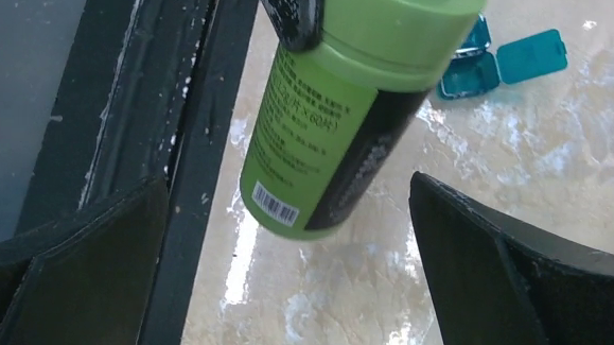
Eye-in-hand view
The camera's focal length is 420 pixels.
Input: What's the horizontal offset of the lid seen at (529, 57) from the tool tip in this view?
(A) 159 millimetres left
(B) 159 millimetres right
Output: (B)
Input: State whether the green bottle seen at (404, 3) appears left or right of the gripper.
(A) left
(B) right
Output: (B)
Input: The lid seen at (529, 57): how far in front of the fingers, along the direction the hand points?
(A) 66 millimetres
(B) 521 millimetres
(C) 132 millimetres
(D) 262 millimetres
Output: (C)
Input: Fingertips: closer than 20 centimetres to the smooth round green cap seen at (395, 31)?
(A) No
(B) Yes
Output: (B)
